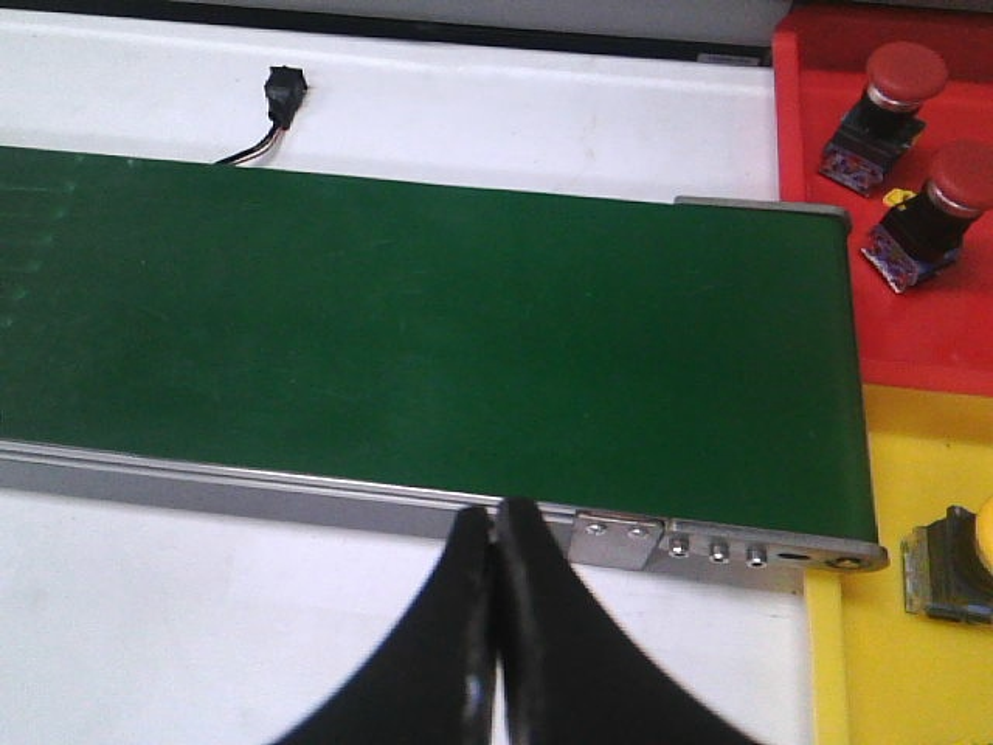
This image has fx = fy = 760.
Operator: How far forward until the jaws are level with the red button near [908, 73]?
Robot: 30.5 centimeters
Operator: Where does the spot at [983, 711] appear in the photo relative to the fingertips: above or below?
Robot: Below
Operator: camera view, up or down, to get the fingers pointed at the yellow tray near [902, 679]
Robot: Down
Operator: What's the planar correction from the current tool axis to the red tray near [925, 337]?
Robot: Right 21.6 centimeters / down 5.9 centimeters
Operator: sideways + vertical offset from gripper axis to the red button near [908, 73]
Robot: Right 19.8 centimeters / up 6.7 centimeters
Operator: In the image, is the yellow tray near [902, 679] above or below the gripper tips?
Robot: Below
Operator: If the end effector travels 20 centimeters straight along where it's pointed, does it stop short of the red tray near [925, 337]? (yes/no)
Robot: Yes
